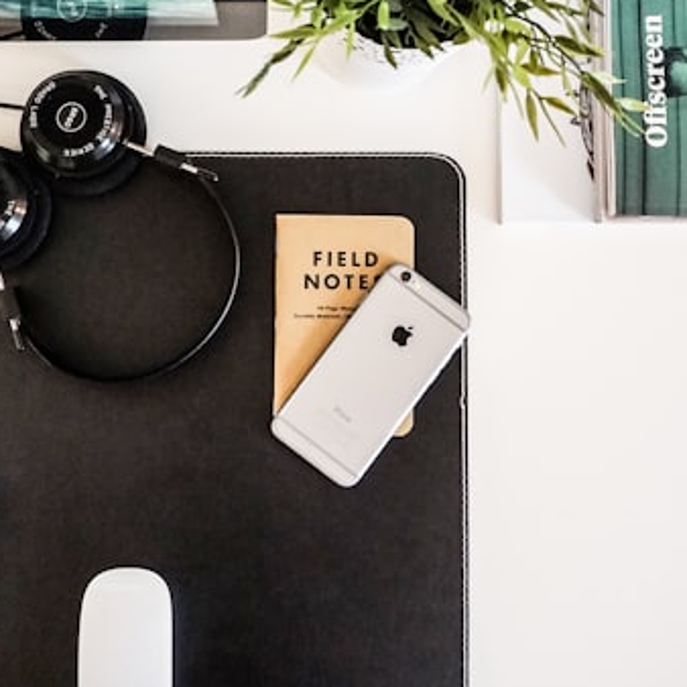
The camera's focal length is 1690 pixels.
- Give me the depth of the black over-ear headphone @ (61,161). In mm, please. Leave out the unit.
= 1058
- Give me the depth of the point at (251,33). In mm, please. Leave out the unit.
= 1102
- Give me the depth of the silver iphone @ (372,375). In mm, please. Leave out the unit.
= 1074
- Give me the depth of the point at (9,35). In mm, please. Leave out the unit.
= 1101
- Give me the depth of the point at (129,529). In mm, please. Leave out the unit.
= 1075
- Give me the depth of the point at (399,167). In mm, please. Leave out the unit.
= 1099
